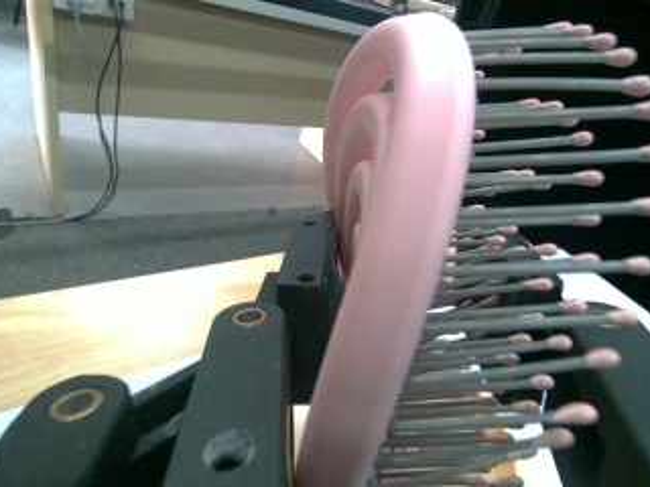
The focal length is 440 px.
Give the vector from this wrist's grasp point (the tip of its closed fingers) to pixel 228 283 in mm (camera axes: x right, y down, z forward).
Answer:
(-96, 31, 259)

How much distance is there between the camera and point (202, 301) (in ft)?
1.126

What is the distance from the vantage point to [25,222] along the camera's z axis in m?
1.373

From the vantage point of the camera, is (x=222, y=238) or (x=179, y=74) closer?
(x=179, y=74)

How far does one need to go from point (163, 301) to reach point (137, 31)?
3.726 feet

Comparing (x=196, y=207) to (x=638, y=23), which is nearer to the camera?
(x=638, y=23)

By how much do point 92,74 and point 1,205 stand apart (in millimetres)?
530

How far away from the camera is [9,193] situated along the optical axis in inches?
57.54

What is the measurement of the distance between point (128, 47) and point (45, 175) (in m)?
0.641

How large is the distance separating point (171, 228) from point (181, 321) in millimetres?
1265

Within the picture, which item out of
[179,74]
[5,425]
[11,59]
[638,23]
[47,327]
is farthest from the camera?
[11,59]

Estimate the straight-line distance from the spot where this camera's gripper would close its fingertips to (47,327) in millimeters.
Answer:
271

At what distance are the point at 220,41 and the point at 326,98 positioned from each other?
44.8 cm

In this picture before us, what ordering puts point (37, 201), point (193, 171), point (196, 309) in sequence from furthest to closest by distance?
point (193, 171), point (37, 201), point (196, 309)

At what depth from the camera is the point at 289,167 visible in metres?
2.086

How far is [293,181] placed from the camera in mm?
1989

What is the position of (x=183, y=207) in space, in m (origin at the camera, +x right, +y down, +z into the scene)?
(-0.506, -0.129, 1.626)

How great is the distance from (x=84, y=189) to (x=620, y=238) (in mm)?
1656

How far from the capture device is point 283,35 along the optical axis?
1.416 m

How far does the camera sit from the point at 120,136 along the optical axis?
75.75 inches

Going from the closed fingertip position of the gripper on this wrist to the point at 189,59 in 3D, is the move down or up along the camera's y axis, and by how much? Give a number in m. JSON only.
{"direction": "up", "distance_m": 0.544}

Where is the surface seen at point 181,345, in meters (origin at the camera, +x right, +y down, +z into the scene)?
(-0.094, 0.067, 0.296)

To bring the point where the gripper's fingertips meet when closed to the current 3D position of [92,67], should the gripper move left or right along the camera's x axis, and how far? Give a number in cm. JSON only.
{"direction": "left", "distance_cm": 63.7}

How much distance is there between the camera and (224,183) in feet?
5.976

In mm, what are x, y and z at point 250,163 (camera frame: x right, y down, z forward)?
(-332, -364, 2027)

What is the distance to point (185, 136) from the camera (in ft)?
6.807

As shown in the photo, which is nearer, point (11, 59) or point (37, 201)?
point (37, 201)
